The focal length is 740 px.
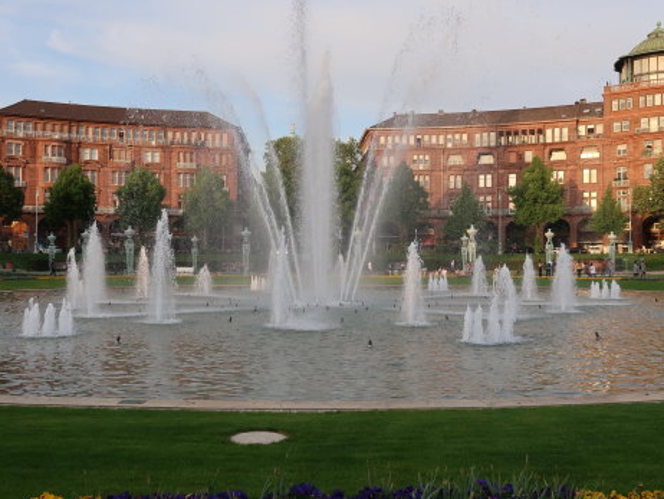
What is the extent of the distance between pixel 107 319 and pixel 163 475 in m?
22.8

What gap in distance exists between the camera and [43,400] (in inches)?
470

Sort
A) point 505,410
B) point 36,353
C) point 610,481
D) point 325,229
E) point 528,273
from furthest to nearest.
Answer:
1. point 528,273
2. point 325,229
3. point 36,353
4. point 505,410
5. point 610,481

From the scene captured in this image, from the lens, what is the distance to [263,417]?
35.0 ft

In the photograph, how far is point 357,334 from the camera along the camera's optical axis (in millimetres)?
23489

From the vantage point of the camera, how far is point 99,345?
2073 cm

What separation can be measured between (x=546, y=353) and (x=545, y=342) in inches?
88.3

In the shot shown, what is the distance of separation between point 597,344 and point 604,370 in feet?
16.5

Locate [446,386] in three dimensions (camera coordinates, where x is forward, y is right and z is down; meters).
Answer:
(14.45, 2.22, 2.66)

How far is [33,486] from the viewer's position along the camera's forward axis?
23.6 ft

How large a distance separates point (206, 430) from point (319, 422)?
1.60 metres

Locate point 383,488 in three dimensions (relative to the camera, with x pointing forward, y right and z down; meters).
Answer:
(6.77, 0.47, 2.18)

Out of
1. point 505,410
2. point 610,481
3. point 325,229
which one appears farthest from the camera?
point 325,229

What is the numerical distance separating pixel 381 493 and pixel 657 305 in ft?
114

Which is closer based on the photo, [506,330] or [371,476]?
[371,476]

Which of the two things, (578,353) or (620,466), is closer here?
(620,466)

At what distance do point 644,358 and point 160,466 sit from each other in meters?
14.1

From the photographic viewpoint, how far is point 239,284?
66150 mm

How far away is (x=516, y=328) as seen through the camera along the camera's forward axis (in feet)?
84.6

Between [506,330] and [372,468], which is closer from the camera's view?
[372,468]

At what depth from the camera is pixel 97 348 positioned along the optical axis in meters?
20.1

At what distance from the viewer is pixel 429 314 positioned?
31573 millimetres

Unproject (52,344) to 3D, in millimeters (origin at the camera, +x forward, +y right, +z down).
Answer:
(20869, -7906, 2685)
